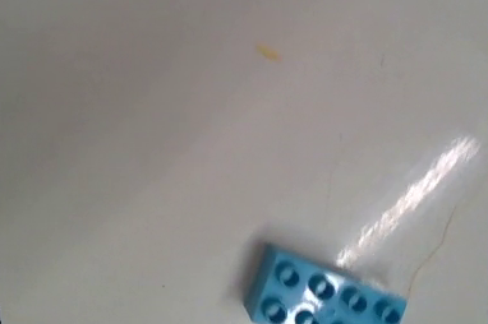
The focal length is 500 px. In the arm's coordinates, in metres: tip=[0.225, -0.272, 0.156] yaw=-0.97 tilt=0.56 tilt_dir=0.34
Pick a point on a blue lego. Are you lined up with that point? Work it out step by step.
Blue lego: pixel (298, 297)
Spot straight below the gripper: (193, 216)
Gap right in the image ≈ 0.043 m
Gap up in the image ≈ -0.034 m
Image right, in the arm's axes = (cos(yaw), sin(yaw)) = (cos(-0.97), sin(-0.97)) = (0.565, -0.825)
Image up, in the arm's axes = (-sin(yaw), cos(yaw)) = (0.825, 0.565)
Move = gap right × image right + gap up × image up = 0.043 × (0.565, -0.825) + (-0.034) × (0.825, 0.565) = (-0.004, -0.055) m
Target = tip + move = (0.225, -0.272) + (-0.004, -0.055) = (0.221, -0.327) m
Distance to move = √((-0.004)² + (-0.055)²) = 0.055 m
Lined up (within 0.02 m)? 0.055 ≥ 0.02, so no
